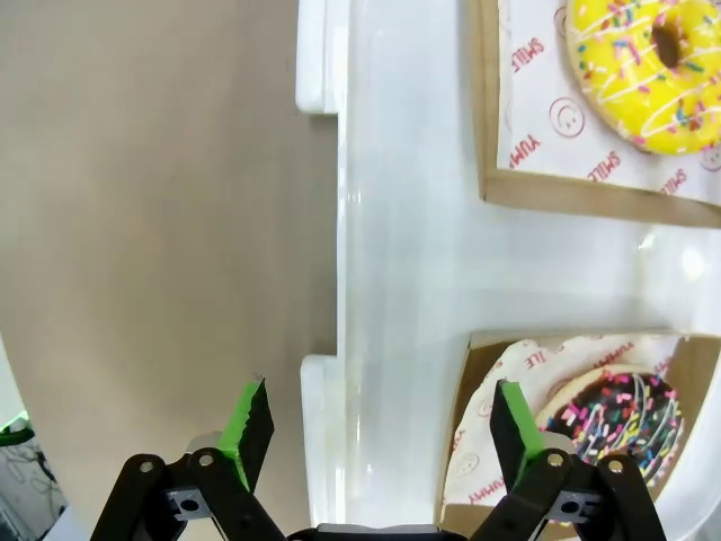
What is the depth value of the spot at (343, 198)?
About 156 mm

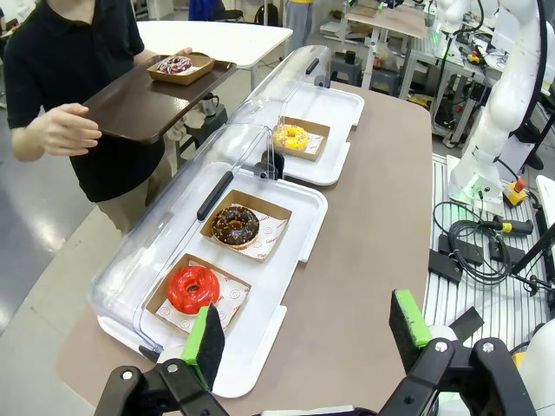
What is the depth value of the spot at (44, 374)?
About 1069 mm

